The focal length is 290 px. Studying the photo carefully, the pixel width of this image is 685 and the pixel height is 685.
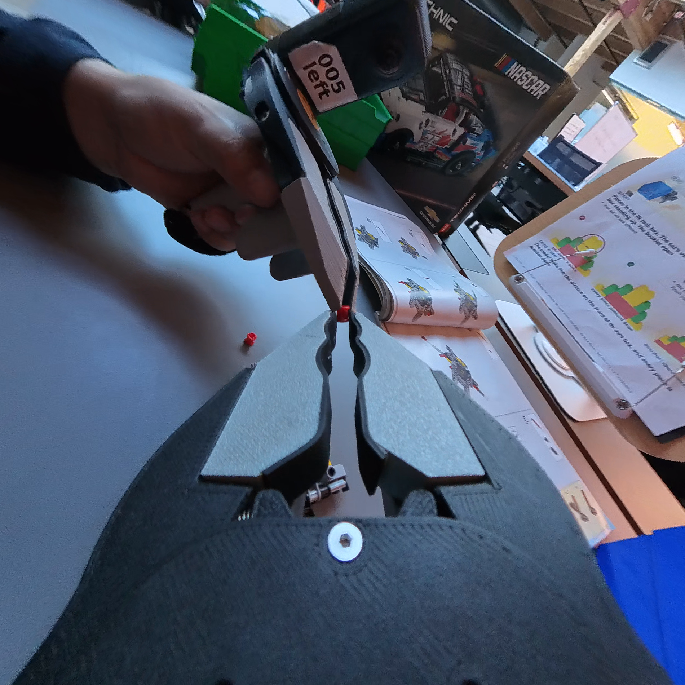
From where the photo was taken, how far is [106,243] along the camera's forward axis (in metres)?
0.220

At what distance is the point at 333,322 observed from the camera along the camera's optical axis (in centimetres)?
12.8

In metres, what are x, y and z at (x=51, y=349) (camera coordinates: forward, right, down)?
(0.166, -0.165, 0.004)

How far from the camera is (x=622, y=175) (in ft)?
1.269

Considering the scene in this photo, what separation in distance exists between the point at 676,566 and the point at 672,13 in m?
8.846

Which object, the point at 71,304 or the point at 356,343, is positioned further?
the point at 71,304

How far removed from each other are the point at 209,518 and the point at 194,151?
185mm

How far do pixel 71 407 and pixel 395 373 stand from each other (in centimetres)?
17.4

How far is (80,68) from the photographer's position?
0.554 feet

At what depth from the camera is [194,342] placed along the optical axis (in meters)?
0.209

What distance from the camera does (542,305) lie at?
0.383 metres

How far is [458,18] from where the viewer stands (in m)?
0.455

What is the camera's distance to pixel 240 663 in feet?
0.125

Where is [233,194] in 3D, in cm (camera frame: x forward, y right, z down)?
(18.4, -6.9, -9.4)

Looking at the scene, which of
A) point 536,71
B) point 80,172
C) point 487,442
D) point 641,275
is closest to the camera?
point 487,442

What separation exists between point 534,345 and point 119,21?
82.3 centimetres

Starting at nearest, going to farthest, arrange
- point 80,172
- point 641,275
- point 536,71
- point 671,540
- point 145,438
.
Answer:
point 145,438 → point 80,172 → point 671,540 → point 641,275 → point 536,71

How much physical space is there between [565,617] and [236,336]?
22.3cm

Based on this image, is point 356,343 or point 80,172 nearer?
point 356,343

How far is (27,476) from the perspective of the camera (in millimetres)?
134

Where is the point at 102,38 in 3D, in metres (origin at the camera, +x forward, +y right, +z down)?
(0.391, -0.321, -0.407)

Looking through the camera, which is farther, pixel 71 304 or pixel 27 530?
pixel 71 304

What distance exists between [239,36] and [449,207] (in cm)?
39.0
